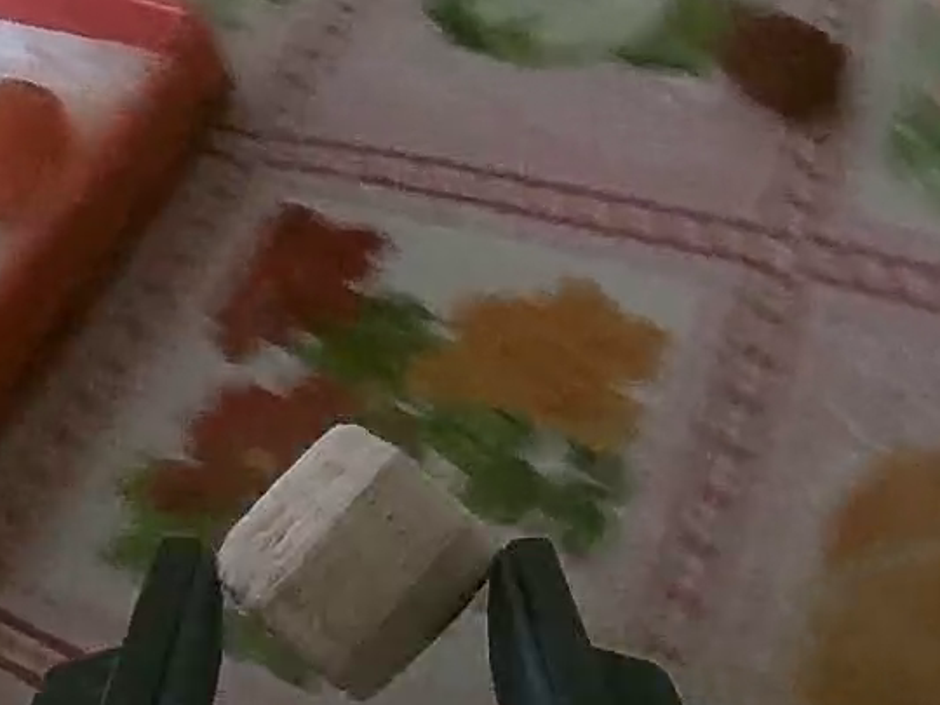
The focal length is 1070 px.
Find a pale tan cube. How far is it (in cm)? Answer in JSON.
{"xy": [355, 584], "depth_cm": 10.8}
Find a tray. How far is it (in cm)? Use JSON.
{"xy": [73, 249], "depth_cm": 21.4}
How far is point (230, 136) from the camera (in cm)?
24.9
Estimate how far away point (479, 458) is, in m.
0.184
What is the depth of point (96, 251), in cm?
22.1
